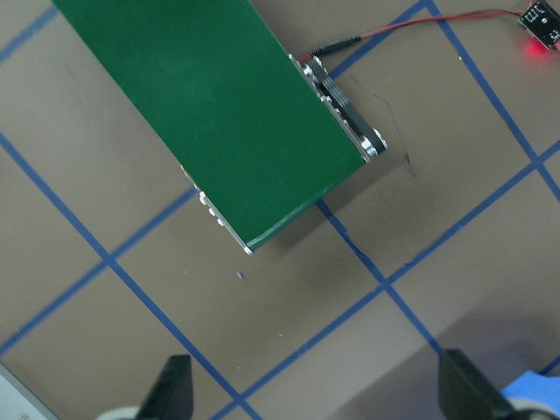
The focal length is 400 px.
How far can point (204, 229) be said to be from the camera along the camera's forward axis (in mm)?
485

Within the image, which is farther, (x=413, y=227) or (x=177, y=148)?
(x=413, y=227)

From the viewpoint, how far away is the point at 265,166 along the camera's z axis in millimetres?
406

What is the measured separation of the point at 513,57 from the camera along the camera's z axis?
47.8 cm

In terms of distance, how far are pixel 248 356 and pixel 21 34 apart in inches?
17.97

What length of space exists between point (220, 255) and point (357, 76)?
0.267 meters

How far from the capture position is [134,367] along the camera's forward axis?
50.5 cm

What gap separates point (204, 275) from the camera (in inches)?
19.41

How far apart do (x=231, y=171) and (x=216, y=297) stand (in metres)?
0.175

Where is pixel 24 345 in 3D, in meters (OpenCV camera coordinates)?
(-0.317, 0.166, 0.493)

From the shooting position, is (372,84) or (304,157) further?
(372,84)

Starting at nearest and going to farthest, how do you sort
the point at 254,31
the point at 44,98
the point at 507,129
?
the point at 254,31, the point at 44,98, the point at 507,129

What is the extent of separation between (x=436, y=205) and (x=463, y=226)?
0.147ft

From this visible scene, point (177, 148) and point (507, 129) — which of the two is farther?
point (507, 129)

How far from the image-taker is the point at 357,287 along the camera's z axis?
506mm

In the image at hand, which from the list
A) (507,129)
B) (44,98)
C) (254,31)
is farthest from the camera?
(507,129)

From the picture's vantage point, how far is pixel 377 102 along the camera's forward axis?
18.72 inches

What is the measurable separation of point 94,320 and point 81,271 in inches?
2.48

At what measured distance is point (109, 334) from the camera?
1.632 feet

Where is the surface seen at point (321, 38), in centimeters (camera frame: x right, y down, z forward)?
(4.3, -19.6, 46.1)

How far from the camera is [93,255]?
1.582ft

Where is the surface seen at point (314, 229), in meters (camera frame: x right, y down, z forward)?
(0.038, 0.025, 0.492)

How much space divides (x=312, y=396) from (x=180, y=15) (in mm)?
469
